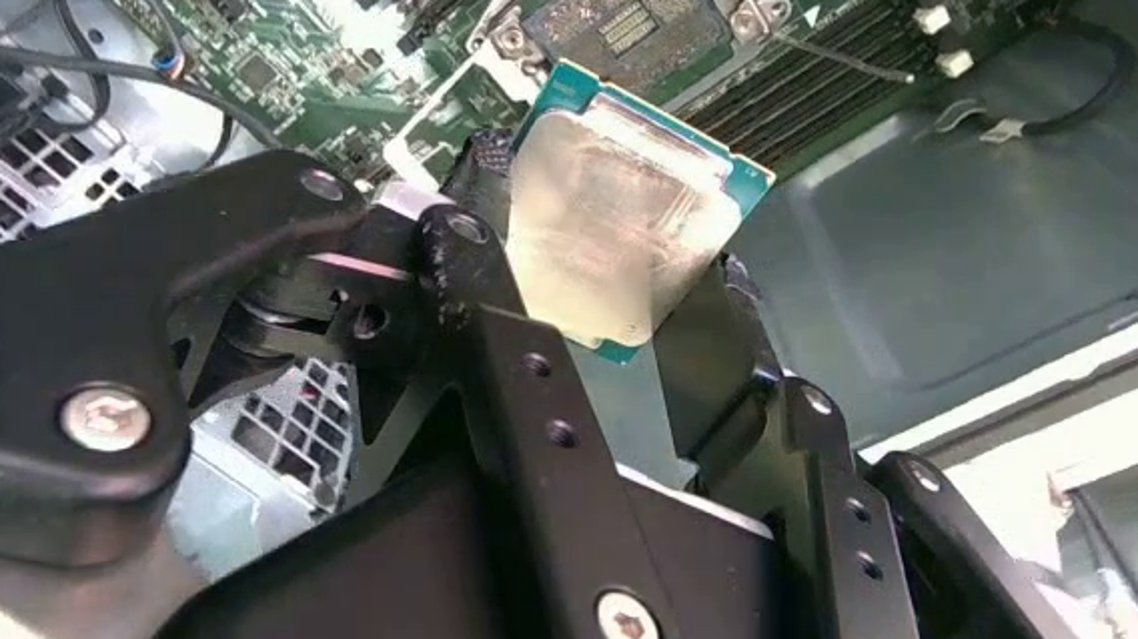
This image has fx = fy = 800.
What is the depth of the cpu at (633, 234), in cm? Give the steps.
Real size ≈ 4.2 cm
Opposite edges: (509, 164), (701, 272)
Size in pixels = √((701 − 509)² + (272 − 164)²) = 220 px
Distance = focal length × real size ÷ size in pixels = 800 × 4.2 ÷ 220 = 15.3 cm
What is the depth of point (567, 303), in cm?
15.4
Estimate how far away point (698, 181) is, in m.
0.140
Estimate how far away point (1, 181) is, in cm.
28.6
